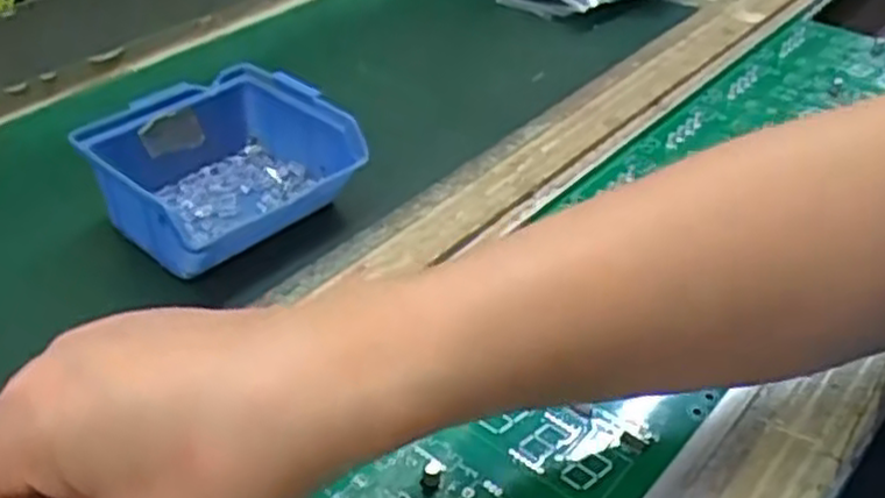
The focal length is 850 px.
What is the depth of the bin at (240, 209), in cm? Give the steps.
Endpoints: (118, 230), (347, 112)
Actual size ≈ 12.0 cm
Size in the image = √((347 − 118)² + (230 − 112)²) = 258 px
Distance = focal length × actual size / size in the image = 850 × 12.0 / 258 = 39.5 cm
